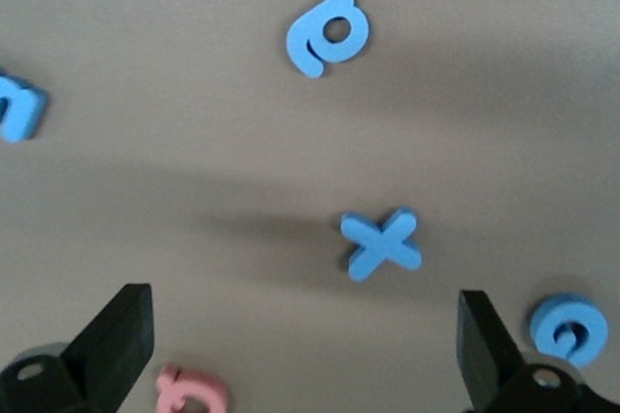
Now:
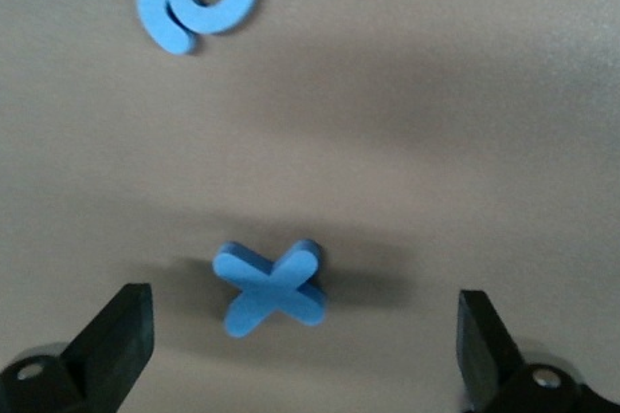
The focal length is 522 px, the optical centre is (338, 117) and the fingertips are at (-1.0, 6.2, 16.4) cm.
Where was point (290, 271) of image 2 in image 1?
[396, 230]
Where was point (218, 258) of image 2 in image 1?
[343, 223]
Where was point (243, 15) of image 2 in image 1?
[360, 48]
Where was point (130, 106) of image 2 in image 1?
[279, 116]
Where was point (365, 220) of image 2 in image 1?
[450, 188]
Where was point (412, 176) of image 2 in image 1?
[482, 155]
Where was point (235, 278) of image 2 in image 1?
[356, 237]
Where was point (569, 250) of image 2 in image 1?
[599, 206]
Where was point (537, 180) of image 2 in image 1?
[572, 155]
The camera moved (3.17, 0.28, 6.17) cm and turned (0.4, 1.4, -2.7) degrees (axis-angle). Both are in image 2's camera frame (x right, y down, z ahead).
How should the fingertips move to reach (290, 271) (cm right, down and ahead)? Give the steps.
Match in image 1: (396, 230)
Lens distortion: small
Without the rotation = (396, 230) rotated by (-0.4, -1.4, 2.7) degrees = (378, 236)
Shift in x = 378 − 290 = 88 px
Pixels from centre = 378 − 338 = 40 px
Depth = (focal length × move right − pixels from centre × move ahead) ÷ shift = (522 × 3.17 − 40 × 6.17) ÷ 88 = (1654.74 − 246.8) ÷ 88 = 1407.94 ÷ 88 = 16.0 cm
Right of the camera = (x − centre x) × depth ÷ focal length = (290 − 338) × 16.0 ÷ 522 = -1.5 cm
Down from the camera = (y − centre y) × depth ÷ focal length = (271 − 117) × 16.0 ÷ 522 = 4.7 cm
Offset = (right, down, depth) − fingertips = (-1.5, 4.7, 16.0) − (-1.0, 6.2, 16.4) = (-0.5, -1.5, -0.4) cm
If I closed now, would that point be between the fingertips? maybe
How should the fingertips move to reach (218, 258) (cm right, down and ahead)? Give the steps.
Match in image 1: (343, 223)
Lens distortion: small
Without the rotation = (343, 223) rotated by (-0.4, -1.4, 2.7) degrees = (325, 227)
Shift in x = 325 − 218 = 107 px
Pixels from centre = 325 − 338 = -13 px
Depth = (focal length × move right − pixels from centre × move ahead) ÷ shift = (522 × 3.17 − (-13) × 6.17) ÷ 107 = (1654.74 − (-80.21)) ÷ 107 = 1734.95 ÷ 107 = 16.2 cm
Right of the camera = (x − centre x) × depth ÷ focal length = (218 − 338) × 16.2 ÷ 522 = -3.7 cm
Down from the camera = (y − centre y) × depth ÷ focal length = (258 − 117) × 16.2 ÷ 522 = 4.4 cm
Offset = (right, down, depth) − fingertips = (-3.7, 4.4, 16.2) − (-1.0, 6.2, 16.4) = (-2.7, -1.8, -0.2) cm
If I closed now, would that point be between the fingertips? no
